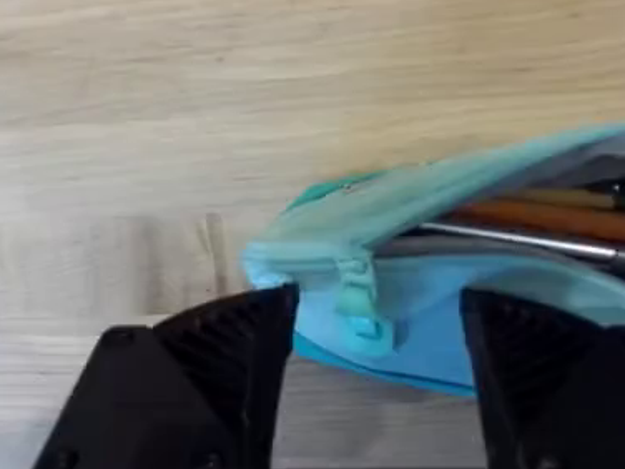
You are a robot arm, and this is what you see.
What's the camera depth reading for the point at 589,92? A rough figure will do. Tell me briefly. Close to 257mm.
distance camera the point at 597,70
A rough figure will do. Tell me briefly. Estimated at 257mm.
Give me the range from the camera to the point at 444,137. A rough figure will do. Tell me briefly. Around 268mm.
